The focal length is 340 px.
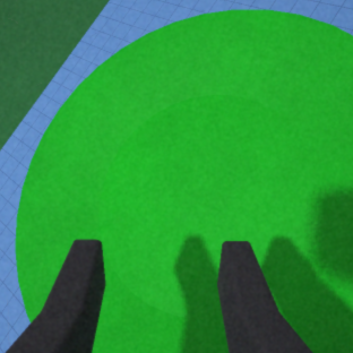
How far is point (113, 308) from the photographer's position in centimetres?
19.2

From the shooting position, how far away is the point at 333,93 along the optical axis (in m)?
0.18

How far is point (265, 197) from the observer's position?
7.38 inches

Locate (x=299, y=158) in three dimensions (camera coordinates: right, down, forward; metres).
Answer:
(0.067, -0.010, 0.188)

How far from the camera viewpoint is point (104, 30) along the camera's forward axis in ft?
0.94

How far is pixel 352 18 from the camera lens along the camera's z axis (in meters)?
0.21

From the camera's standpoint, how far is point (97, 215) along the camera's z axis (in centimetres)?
22.2

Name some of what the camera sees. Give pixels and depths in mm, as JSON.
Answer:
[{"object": "plate", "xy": [259, 171], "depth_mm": 194}]

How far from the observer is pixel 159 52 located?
0.763 ft

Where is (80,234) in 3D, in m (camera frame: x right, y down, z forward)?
(-0.061, 0.037, 0.217)

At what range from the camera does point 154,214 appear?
20.8cm
